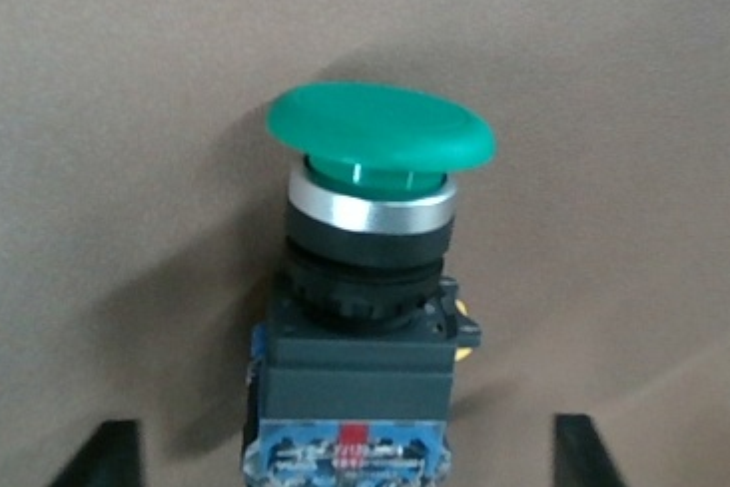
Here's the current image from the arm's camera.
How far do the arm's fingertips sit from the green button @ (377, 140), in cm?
Around 7.6cm, I'd say.
